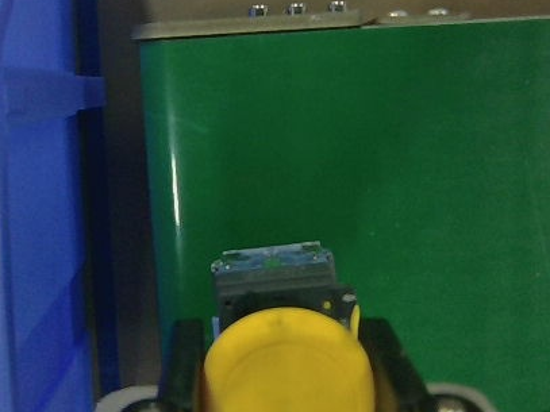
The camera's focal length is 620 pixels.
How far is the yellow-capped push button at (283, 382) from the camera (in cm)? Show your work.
Actual size ≈ 3.5 cm
Opposite edges: (206, 382), (372, 382)
Size in pixels = 372 − 206 = 166 px
Depth = focal length × actual size / size in pixels = 620 × 3.5 / 166 = 13.1 cm
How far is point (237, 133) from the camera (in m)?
0.216
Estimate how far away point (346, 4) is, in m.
0.278
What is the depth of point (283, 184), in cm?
21.8
